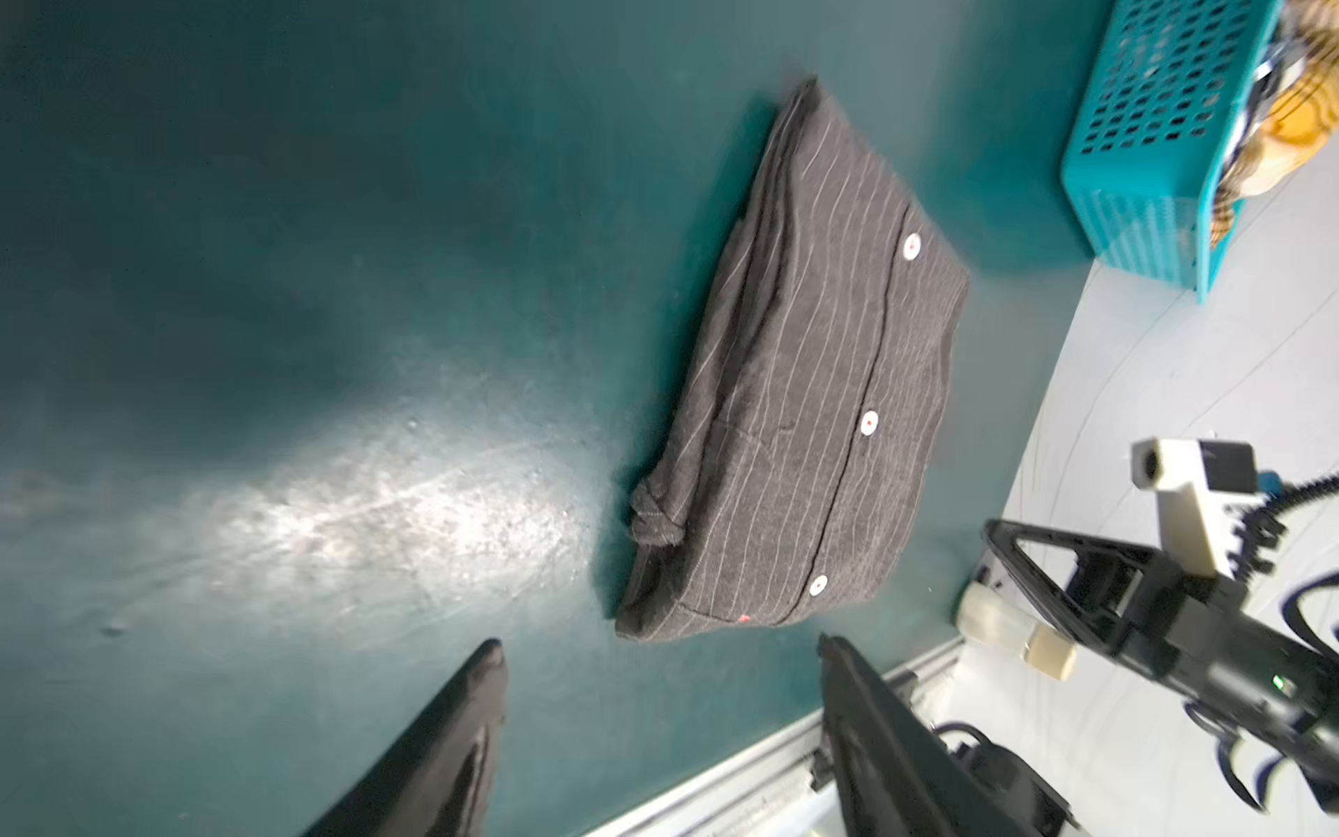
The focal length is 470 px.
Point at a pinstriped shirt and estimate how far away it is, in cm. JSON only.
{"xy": [778, 498], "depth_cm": 21.0}
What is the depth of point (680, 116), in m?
0.165
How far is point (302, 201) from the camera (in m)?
0.108
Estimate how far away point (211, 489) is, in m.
0.112
